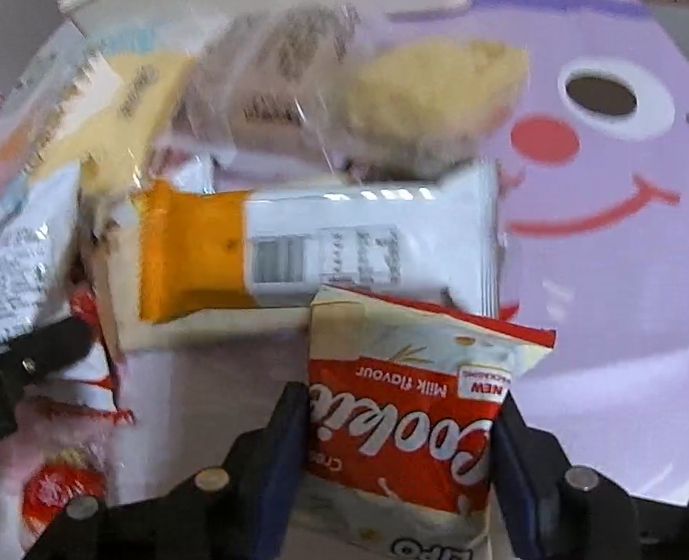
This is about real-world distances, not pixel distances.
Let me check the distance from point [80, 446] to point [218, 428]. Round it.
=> Around 0.08 m, point to point.
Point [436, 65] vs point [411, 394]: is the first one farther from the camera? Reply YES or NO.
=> YES.
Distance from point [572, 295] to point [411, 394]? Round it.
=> About 0.09 m.
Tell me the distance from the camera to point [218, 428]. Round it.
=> Roughly 0.16 m from the viewpoint.
